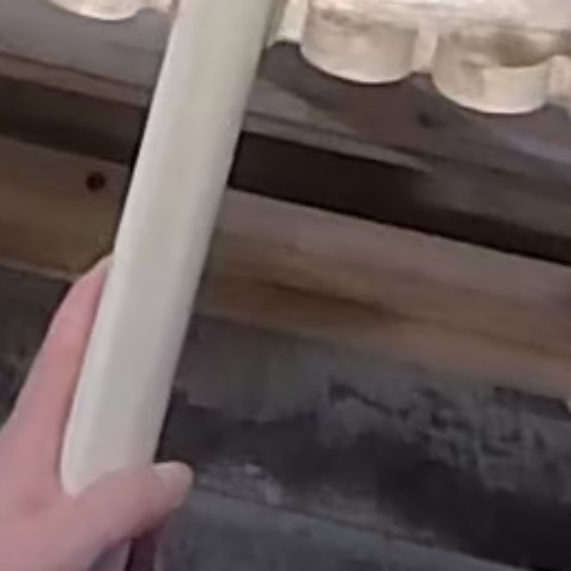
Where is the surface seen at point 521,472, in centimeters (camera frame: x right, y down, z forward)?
(11.3, 8.9, 71.4)

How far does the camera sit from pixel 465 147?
552 millimetres

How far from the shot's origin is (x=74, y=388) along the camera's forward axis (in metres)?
0.497

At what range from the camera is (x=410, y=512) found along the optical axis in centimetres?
70.1

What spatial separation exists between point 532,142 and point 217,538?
3.114 ft

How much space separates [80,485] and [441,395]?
288mm

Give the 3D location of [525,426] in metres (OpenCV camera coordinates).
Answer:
(0.117, 0.068, 0.726)

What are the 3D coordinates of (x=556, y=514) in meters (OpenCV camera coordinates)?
(0.128, 0.107, 0.708)

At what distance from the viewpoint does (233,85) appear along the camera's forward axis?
0.478 meters

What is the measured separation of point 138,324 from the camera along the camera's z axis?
1.584 feet

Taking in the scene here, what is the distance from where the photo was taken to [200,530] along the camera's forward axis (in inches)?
55.92

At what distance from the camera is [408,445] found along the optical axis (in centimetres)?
71.4

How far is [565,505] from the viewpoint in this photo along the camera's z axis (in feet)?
2.328

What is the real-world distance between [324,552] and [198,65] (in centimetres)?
101.5

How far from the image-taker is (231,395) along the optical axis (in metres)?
0.713

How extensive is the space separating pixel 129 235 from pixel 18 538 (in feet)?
0.344
